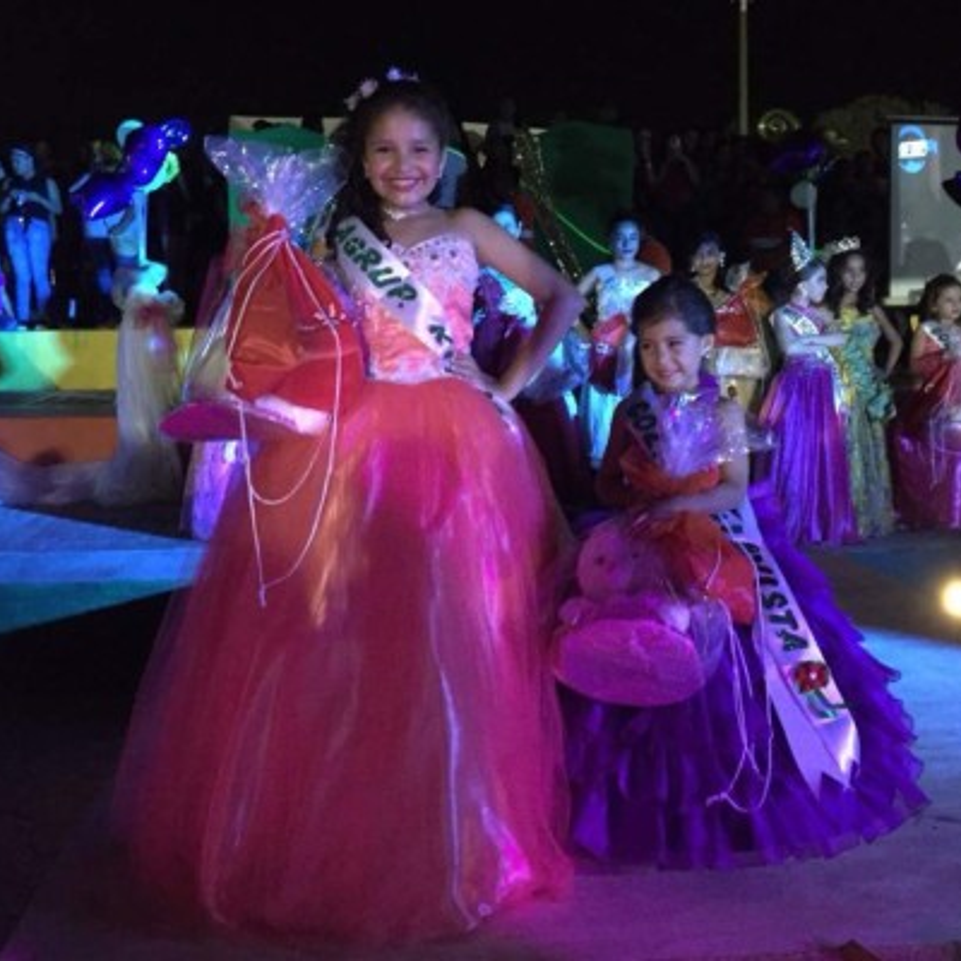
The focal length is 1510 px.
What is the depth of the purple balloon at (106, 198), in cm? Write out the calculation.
Opposite edges: (70, 193), (135, 193)
Real size ~ 37.5 cm
Size in pixels = 135 - 70 = 65 px
Depth = focal length * real size / size in pixels = 1510 * 37.5 / 65 = 871.2 cm
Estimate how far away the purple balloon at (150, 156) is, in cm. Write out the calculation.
Opposite edges: (147, 124), (147, 187)
Real size ~ 37.4 cm
Size in pixels = 187 - 124 = 63 px
Depth = focal length * real size / size in pixels = 1510 * 37.4 / 63 = 896.4 cm
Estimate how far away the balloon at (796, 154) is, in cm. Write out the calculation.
Opposite edges: (771, 165), (828, 151)
Real size ~ 42.2 cm
Size in pixels = sqrt((828 - 771)**2 + (165 - 151)**2) = 59 px
Depth = focal length * real size / size in pixels = 1510 * 42.2 / 59 = 1080.0 cm
